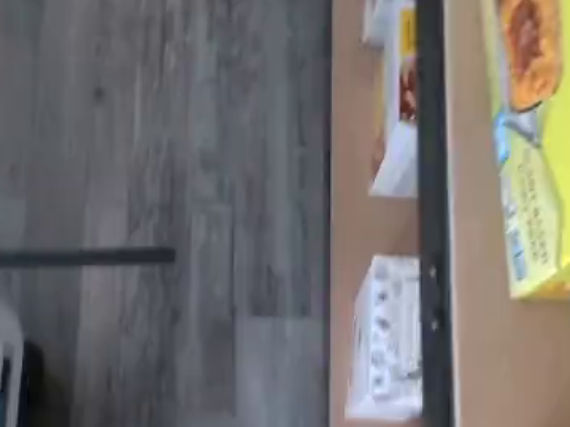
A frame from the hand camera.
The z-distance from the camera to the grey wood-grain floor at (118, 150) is 111.9 cm.
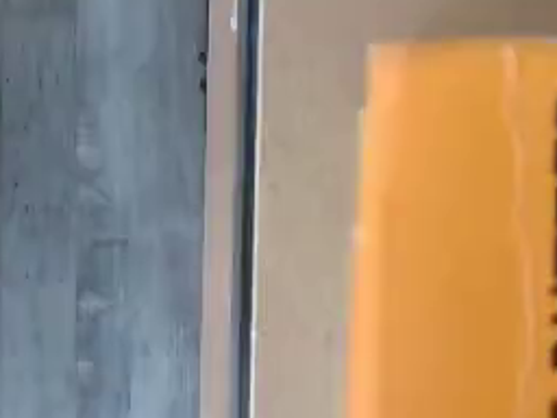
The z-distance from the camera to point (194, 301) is 96.3 cm.
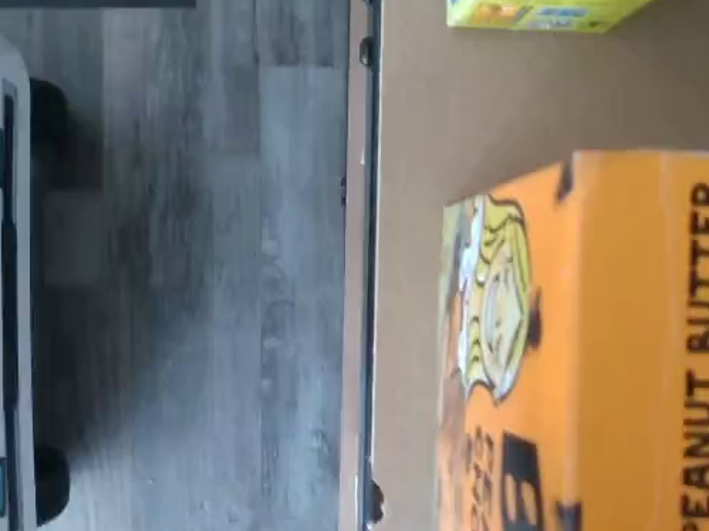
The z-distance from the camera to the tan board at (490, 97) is 25.8 cm.
